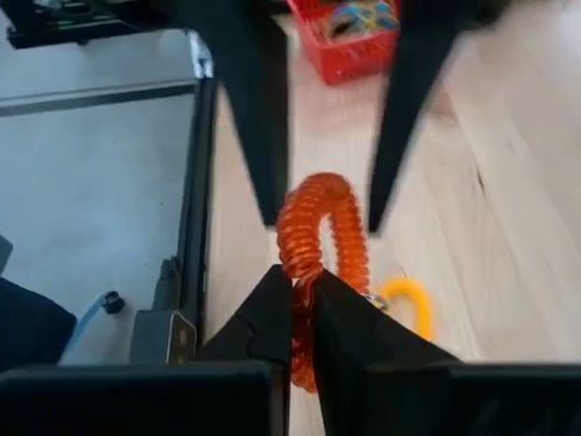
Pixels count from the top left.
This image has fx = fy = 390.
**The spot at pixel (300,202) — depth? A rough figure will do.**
From the look of it, the spot at pixel (300,202) is 108 millimeters from the camera.

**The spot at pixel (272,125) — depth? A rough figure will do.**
From the look of it, the spot at pixel (272,125) is 120 millimeters from the camera.

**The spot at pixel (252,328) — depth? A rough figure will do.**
From the look of it, the spot at pixel (252,328) is 69 millimeters from the camera.

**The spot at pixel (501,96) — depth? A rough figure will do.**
From the look of it, the spot at pixel (501,96) is 400 millimeters from the camera.

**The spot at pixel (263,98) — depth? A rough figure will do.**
From the look of it, the spot at pixel (263,98) is 115 millimeters from the camera.

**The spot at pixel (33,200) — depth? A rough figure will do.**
From the look of it, the spot at pixel (33,200) is 1428 millimeters from the camera.

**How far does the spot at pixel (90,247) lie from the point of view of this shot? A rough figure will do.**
The depth of the spot at pixel (90,247) is 1300 millimeters.

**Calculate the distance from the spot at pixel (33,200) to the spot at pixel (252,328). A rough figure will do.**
The straight-line distance between the spot at pixel (33,200) and the spot at pixel (252,328) is 1674 millimeters.

